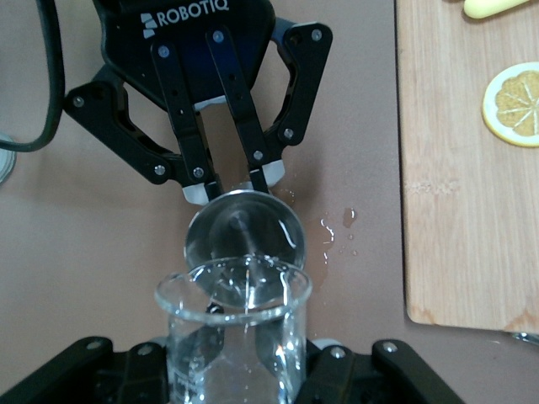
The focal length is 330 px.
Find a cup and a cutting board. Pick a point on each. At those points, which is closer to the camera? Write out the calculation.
Cup: pixel (237, 347), depth ≈ 10.5 cm
Cutting board: pixel (470, 184), depth ≈ 22.0 cm
Depths: 10.5 < 22.0
Closer to the camera: cup
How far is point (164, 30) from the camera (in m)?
0.149
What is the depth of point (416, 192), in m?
0.230
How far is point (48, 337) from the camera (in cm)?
32.5
